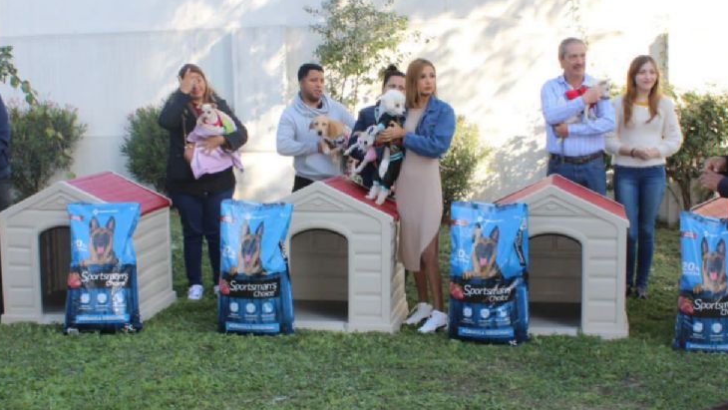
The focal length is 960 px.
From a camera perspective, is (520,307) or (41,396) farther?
(520,307)

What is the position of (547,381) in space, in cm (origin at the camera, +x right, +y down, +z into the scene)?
(92, 88, 480)

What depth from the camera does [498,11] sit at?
10.7 meters

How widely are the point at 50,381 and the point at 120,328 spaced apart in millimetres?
933

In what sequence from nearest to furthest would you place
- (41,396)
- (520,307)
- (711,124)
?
(41,396), (520,307), (711,124)

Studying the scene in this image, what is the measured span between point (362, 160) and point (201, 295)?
165 centimetres

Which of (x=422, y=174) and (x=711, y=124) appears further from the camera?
(x=711, y=124)

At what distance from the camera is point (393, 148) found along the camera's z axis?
576 cm

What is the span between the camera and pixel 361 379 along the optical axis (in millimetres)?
4831

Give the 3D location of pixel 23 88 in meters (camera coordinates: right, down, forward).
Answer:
(-2.66, -0.91, 7.46)

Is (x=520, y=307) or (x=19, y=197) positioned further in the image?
(x=19, y=197)

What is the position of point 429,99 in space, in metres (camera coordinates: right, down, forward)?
(0.40, -0.64, 5.81)

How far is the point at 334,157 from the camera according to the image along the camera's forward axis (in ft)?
20.8

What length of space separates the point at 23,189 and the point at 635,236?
7751mm

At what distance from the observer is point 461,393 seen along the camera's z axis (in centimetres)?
464

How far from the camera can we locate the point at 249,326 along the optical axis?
5.62 metres

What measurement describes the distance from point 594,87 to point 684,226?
3.71 ft

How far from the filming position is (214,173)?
21.2 ft

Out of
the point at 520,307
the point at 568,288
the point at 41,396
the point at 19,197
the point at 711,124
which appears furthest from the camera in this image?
the point at 19,197

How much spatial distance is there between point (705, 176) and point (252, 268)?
103 inches

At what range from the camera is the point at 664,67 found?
10242 mm

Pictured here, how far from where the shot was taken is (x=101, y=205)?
5.67 m

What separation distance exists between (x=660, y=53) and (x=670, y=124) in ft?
14.0
